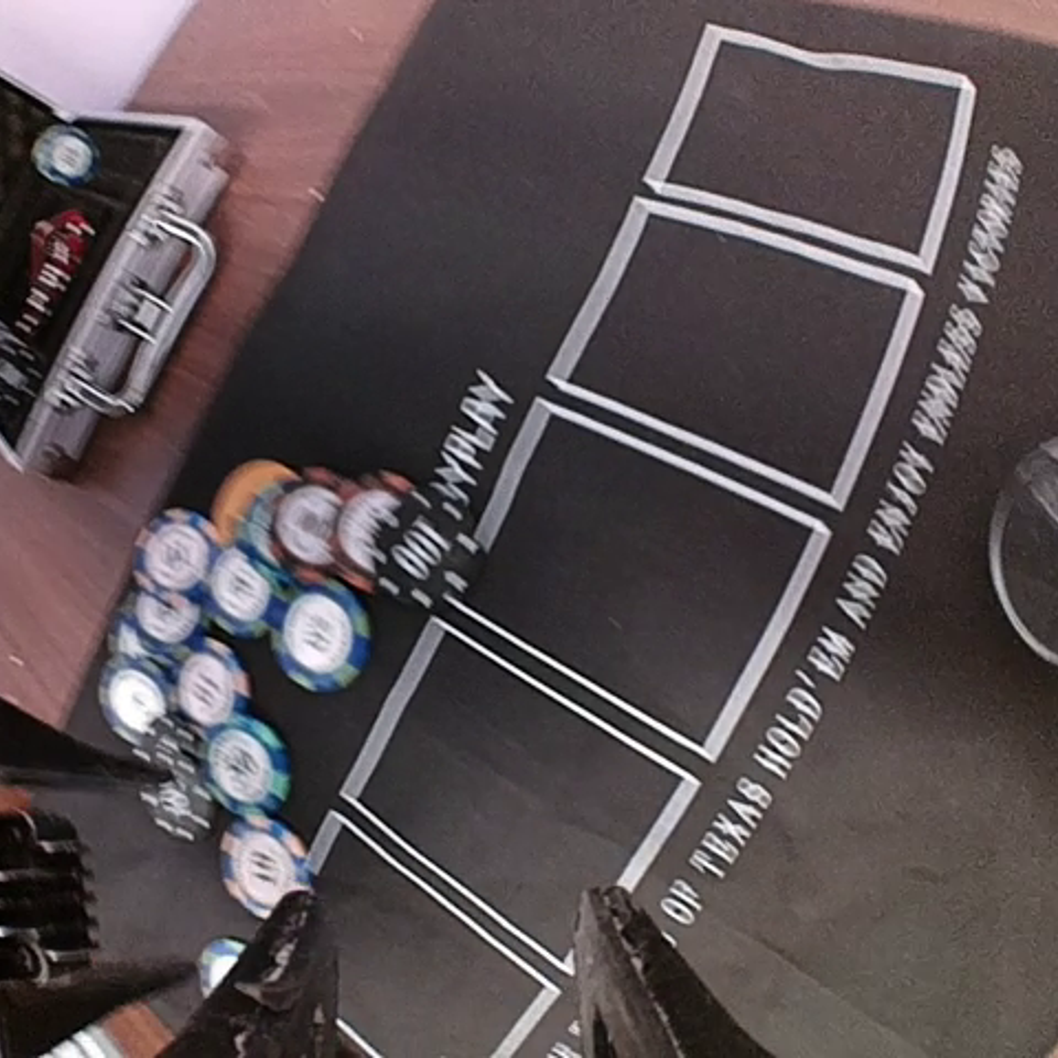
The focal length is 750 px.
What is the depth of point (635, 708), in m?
0.200
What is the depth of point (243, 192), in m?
0.348
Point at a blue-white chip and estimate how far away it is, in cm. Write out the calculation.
Location: (327, 633)
Edge pixels: (321, 585), (321, 691)
Size in the image = 691 - 585 = 106 px
True size ≈ 3.7 cm
Depth = focal length · true size / size in the image = 750 · 3.7 / 106 = 26.2 cm
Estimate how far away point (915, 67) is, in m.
0.181
